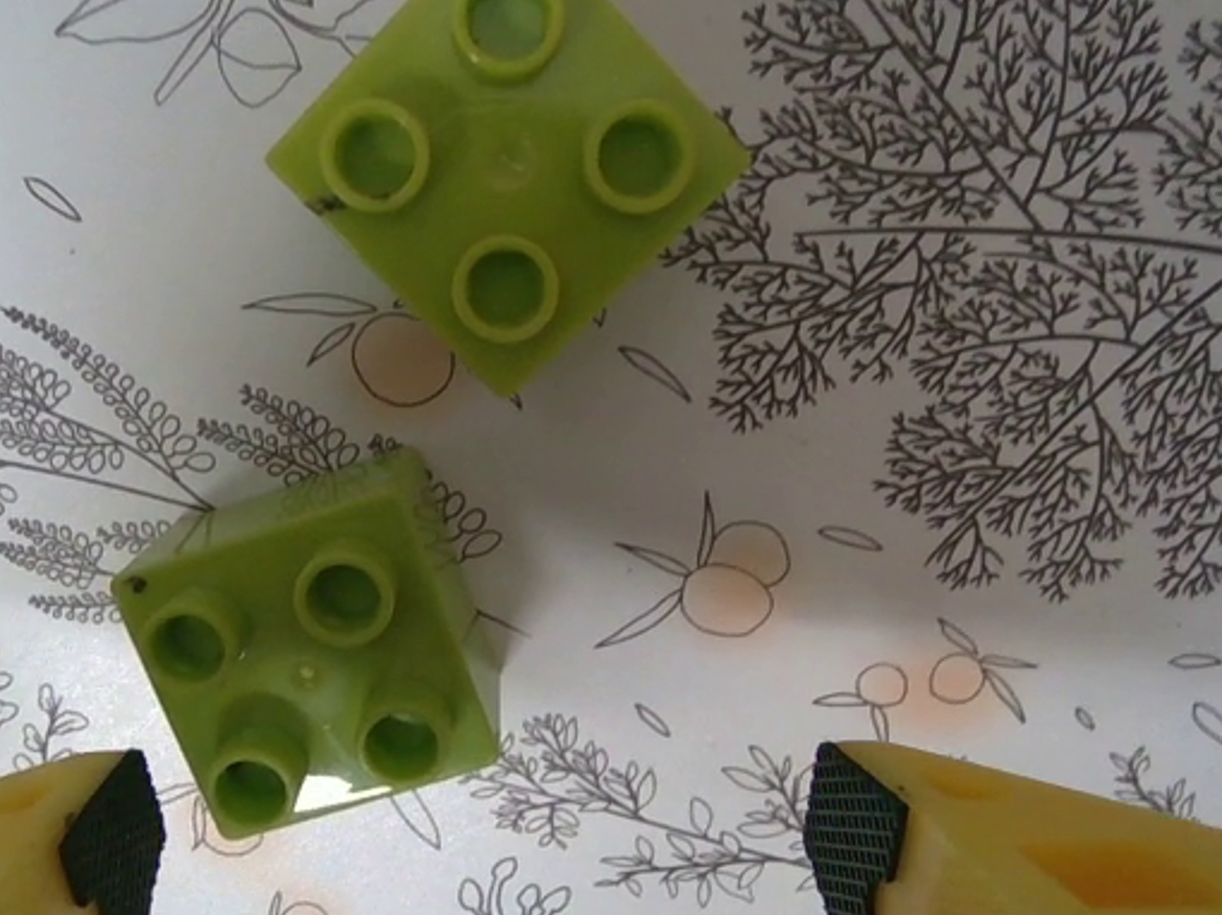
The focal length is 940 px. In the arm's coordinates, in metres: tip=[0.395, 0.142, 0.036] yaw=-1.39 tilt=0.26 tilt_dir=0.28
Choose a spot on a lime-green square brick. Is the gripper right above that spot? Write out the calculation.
Lime-green square brick: at (506, 154)
Going straight down, the gripper lands at: (486, 777)
Offset right in the picture ≈ 0.002 m
Offset up in the picture ≈ 0.062 m
Picture right, in the arm's axes = (cos(yaw), sin(yaw)) = (cos(-1.39), sin(-1.39)) = (0.180, -0.984)
Picture up, in the arm's axes = (-sin(yaw), cos(yaw)) = (0.984, 0.180)
Move = offset right * picture right + offset up * picture up = 0.002 * (0.180, -0.984) + 0.062 * (0.984, 0.180) = (0.061, 0.009) m
Goal = tip + move = (0.395, 0.142) + (0.061, 0.009) = (0.456, 0.151) m
Length of the move = sqrt(0.061^2 + 0.009^2) = 0.062 m
Lined up (within 0.02 m)? 0.062 >= 0.02, so no
